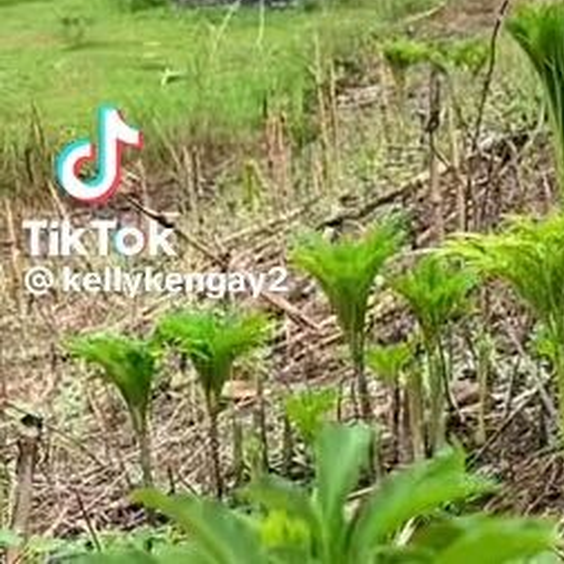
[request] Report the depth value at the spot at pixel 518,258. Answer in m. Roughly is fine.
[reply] Roughly 5.5 m.
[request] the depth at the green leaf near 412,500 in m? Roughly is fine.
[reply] Roughly 3.9 m.
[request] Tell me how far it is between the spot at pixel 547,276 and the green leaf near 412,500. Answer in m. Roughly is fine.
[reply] Roughly 1.7 m.
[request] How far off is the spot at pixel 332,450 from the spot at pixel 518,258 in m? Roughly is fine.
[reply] Roughly 1.5 m.
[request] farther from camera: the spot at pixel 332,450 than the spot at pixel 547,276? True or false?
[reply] False.
